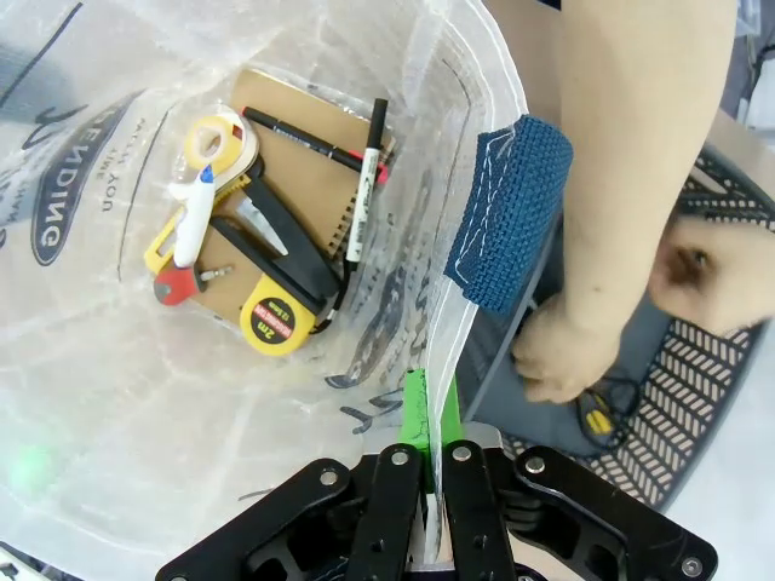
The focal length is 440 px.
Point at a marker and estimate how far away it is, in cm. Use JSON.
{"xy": [380, 105], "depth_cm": 25.5}
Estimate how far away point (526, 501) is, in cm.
9.3
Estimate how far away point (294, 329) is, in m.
0.291
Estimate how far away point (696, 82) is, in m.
0.133
